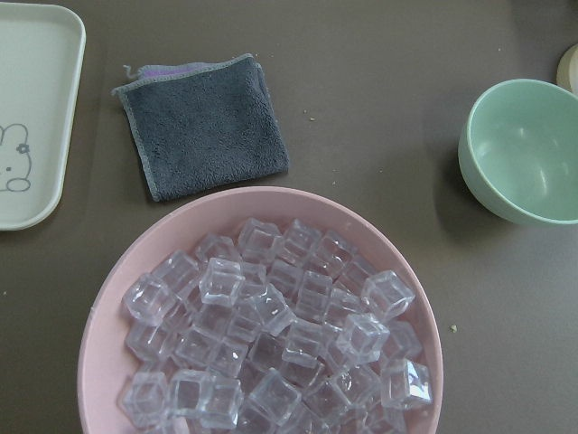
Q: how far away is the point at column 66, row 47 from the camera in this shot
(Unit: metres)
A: It's roughly 0.391 m from the lens.
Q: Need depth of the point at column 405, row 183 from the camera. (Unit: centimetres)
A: That's 38.3 cm.
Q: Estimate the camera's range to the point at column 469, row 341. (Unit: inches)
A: 13.4 in or so.
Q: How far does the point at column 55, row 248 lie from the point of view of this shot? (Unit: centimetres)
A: 33.2 cm or so.
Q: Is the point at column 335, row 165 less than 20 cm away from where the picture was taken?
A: no
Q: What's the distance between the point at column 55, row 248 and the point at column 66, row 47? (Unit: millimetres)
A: That's roughly 194 mm.
